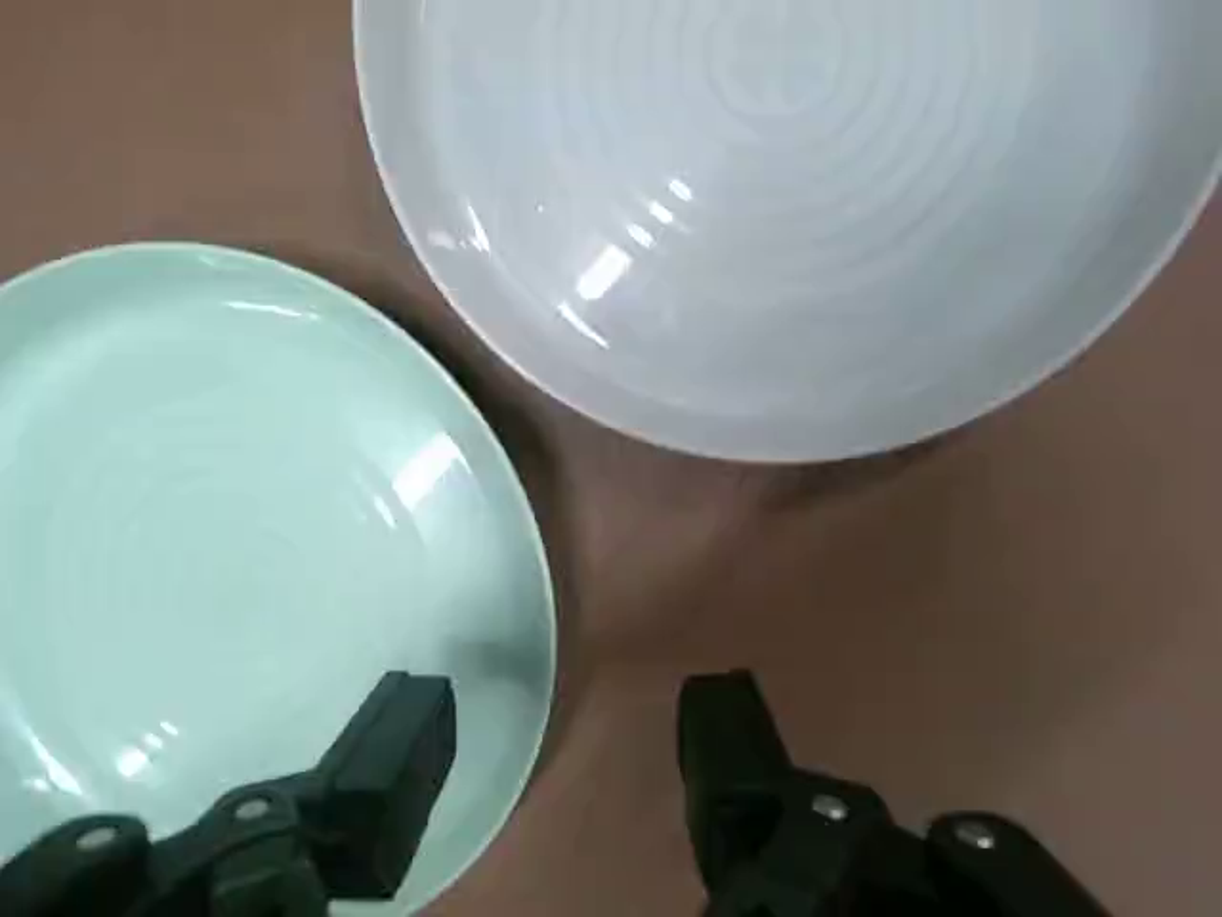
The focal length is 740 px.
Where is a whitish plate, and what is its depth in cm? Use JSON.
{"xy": [774, 230], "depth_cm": 17.3}
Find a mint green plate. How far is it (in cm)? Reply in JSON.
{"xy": [260, 507], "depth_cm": 19.7}
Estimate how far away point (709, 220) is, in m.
0.175
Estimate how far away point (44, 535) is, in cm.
20.5
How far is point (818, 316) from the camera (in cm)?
17.4
